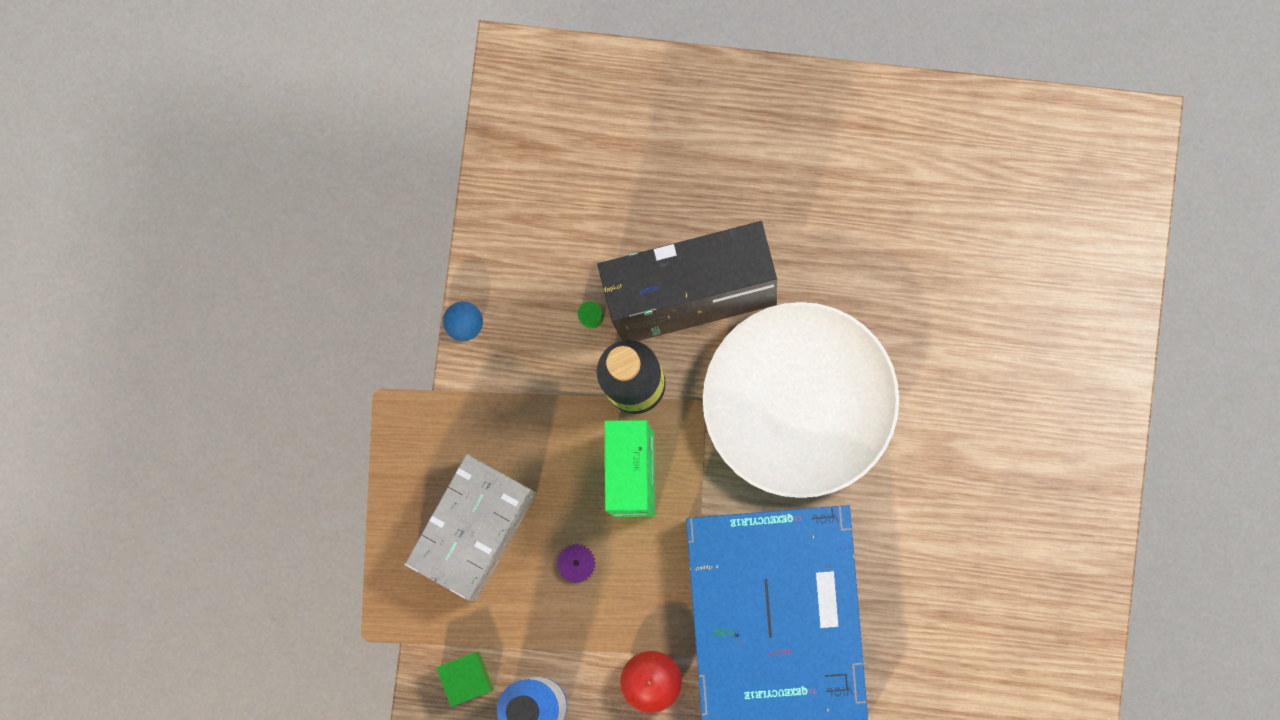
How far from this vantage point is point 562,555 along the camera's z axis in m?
2.719

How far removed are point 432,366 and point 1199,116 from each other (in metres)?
1.075

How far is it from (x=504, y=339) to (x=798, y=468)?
0.320 metres

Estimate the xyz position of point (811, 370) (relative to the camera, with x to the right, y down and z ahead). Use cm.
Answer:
(17.0, 1.0, 273.2)

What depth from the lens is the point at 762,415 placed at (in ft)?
8.958

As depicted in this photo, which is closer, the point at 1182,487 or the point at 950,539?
the point at 950,539

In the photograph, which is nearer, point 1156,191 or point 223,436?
point 1156,191

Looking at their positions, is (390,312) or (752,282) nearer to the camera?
(752,282)

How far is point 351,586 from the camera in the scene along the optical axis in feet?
12.048

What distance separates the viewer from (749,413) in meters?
2.730

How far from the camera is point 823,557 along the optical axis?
2.656 m

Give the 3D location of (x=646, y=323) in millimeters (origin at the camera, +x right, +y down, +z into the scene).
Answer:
(6, -35, 2616)

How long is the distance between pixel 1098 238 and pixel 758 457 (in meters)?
0.401

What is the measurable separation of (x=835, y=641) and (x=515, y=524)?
0.331 metres

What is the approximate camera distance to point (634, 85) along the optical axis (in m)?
2.771

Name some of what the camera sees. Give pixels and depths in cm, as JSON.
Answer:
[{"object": "cap", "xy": [590, 315], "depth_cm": 272.2}, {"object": "box", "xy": [470, 528], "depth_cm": 265.9}]

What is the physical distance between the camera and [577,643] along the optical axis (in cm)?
272.0

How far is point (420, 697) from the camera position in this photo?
272.5cm
